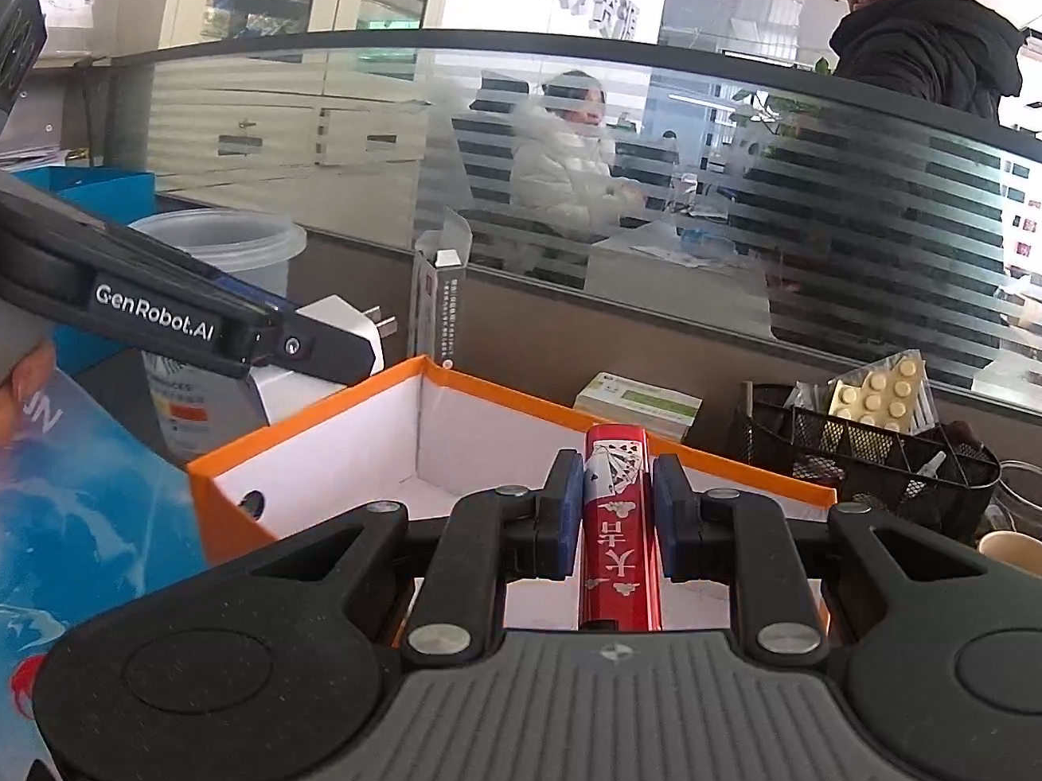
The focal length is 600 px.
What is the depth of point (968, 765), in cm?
3.3
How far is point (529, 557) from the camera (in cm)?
9.0
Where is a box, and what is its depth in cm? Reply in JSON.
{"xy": [614, 398], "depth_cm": 47.9}
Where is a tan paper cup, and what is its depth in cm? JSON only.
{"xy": [1025, 553], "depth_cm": 29.2}
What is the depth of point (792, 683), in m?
0.048
